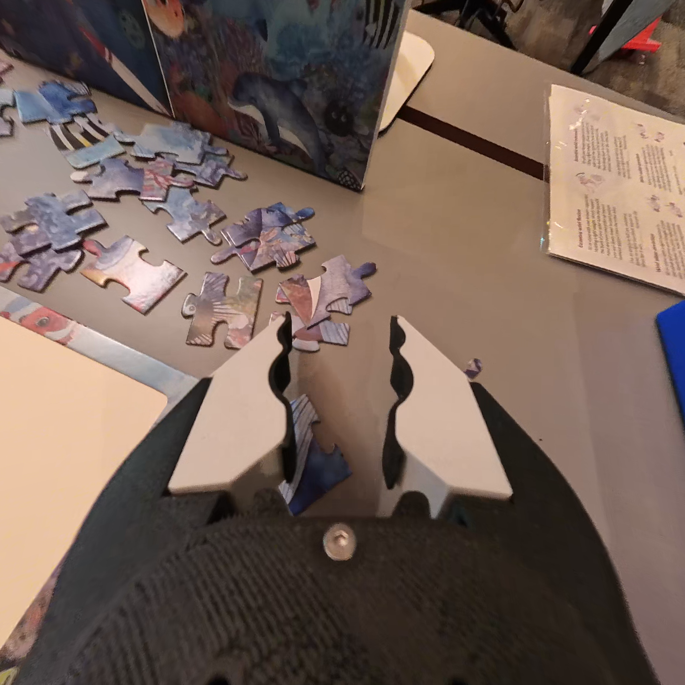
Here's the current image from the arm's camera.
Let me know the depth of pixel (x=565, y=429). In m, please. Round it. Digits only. 0.16
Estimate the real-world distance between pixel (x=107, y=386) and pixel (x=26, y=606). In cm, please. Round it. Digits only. 9
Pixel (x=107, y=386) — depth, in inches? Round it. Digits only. 6
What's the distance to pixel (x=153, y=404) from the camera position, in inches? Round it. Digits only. 6
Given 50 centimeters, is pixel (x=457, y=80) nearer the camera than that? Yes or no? yes
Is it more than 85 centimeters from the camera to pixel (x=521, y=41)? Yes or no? yes
